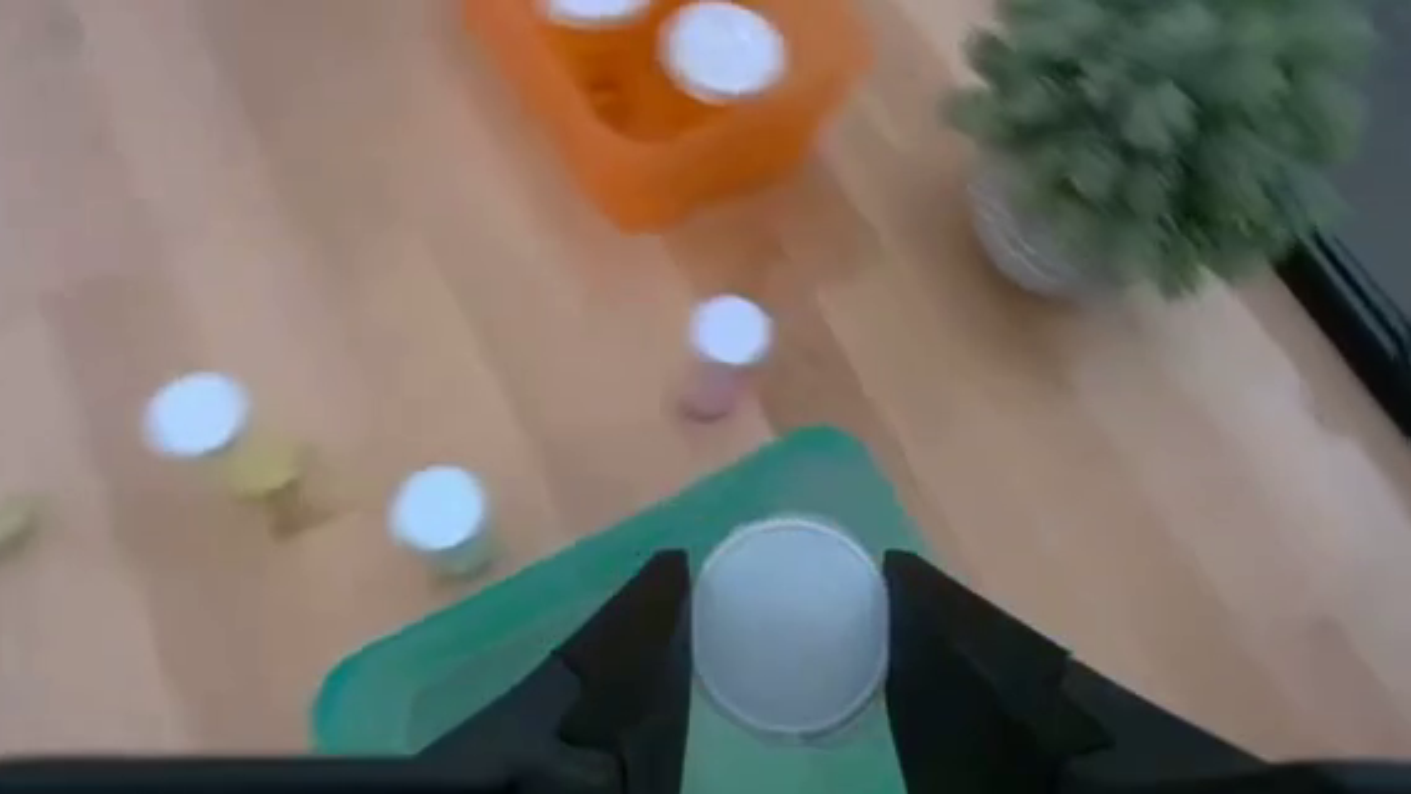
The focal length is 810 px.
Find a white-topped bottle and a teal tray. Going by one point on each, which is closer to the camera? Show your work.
White-topped bottle: at (789, 628), depth ≈ 9.7 cm
Teal tray: at (422, 683), depth ≈ 28.4 cm
Depths: 9.7 < 28.4
Answer: white-topped bottle
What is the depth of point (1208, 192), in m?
0.288
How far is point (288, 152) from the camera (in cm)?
34.5
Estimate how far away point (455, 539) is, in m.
0.241
